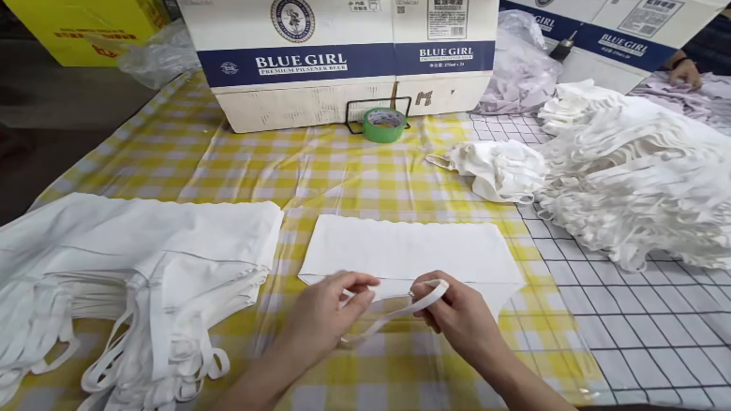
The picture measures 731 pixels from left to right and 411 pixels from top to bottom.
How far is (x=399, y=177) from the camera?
22.93 inches

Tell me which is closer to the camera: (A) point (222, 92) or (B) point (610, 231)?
(B) point (610, 231)

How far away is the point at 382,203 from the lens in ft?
1.76

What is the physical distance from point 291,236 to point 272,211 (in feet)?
0.21

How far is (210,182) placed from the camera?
0.55m

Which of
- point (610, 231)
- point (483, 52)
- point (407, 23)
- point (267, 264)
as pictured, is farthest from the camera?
point (483, 52)

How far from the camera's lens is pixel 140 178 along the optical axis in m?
0.54

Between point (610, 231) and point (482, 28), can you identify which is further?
point (482, 28)

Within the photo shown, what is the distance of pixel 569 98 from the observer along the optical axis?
0.72 meters

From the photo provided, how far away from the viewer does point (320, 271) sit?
44.4 cm

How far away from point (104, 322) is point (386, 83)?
2.167 ft

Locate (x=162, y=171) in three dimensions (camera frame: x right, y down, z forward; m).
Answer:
(-0.378, -0.087, 0.558)

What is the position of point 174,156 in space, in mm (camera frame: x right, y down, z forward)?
(-377, -131, 584)

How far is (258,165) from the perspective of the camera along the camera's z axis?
0.58 m

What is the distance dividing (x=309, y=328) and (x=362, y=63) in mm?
584

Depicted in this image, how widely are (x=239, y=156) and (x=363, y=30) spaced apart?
1.341 feet

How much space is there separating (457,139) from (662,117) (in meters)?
0.35

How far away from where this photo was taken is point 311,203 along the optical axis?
521 mm

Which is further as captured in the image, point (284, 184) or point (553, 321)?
point (284, 184)

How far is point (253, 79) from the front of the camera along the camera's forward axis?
0.53 metres

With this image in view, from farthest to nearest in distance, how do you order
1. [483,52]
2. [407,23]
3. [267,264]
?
[483,52] > [407,23] > [267,264]

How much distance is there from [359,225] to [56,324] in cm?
37.8

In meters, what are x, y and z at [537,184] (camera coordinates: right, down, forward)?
(0.303, -0.050, 0.513)
